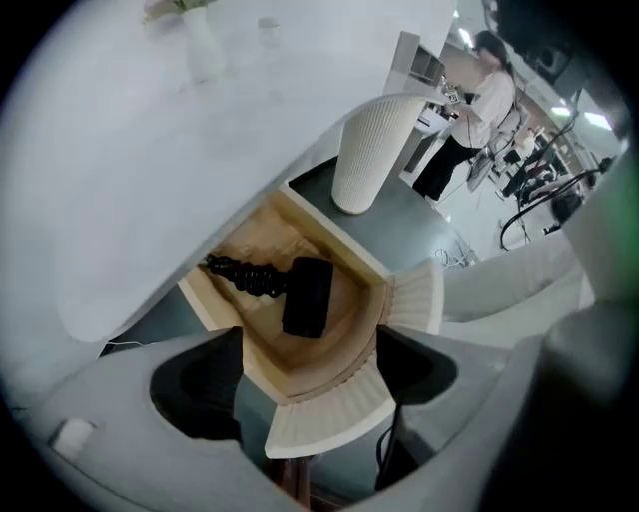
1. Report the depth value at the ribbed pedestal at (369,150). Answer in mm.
about 553 mm
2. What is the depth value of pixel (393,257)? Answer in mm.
about 885 mm
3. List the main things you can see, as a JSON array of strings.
["white tabletop", "white vase", "open drawer", "black object in the drawer", "ribbed white table leg", "gripper jaws", "person standing", "ceiling lights", "cables"]
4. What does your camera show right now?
Your gripper is above an open wooden drawer with a black object inside, beside a white table, while a person stands in the room behind.
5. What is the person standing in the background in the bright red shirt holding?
The shirt is white, not red.
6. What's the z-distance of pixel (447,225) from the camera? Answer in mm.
about 988 mm
